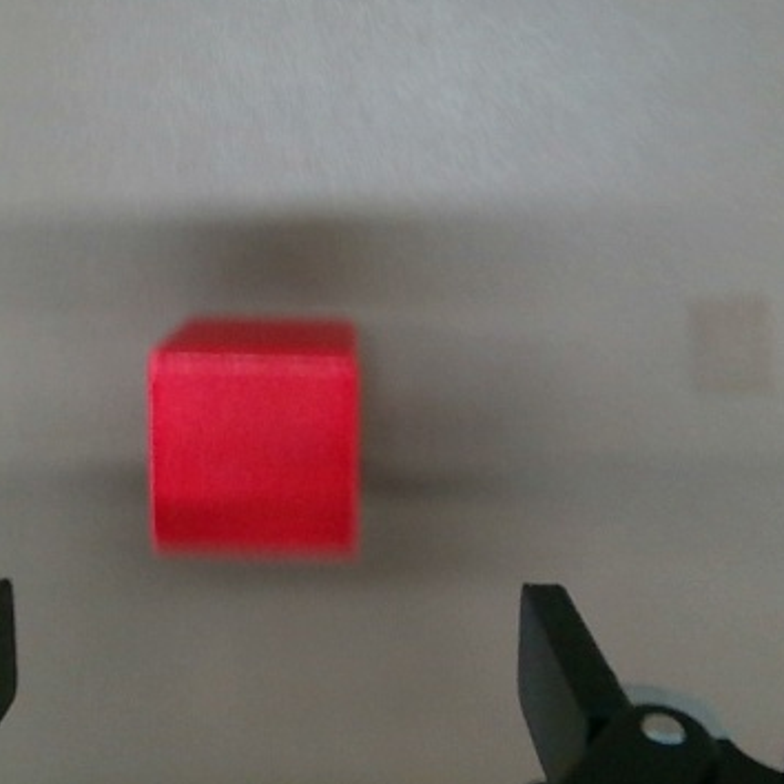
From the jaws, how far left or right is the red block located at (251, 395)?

left: 0.005 m

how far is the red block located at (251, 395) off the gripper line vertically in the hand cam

up: 0.035 m

